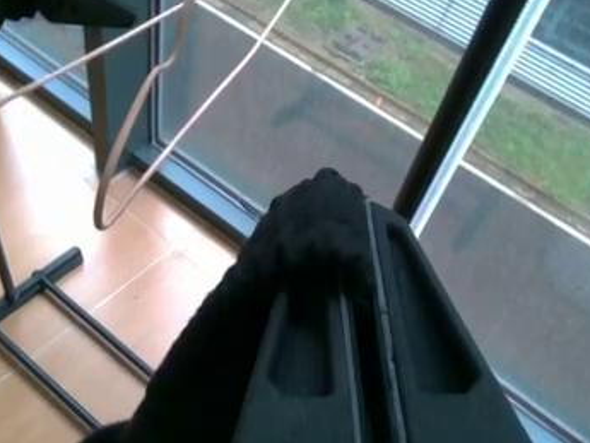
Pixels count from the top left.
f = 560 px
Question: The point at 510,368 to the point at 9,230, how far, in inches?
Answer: 52.1 inches

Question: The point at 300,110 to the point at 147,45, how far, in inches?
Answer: 16.3 inches

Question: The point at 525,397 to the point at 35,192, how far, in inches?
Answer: 55.0 inches

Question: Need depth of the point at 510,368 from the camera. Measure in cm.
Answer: 128.8 centimetres

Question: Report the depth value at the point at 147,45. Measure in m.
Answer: 1.373 metres

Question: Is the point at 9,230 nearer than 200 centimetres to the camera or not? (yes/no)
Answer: yes

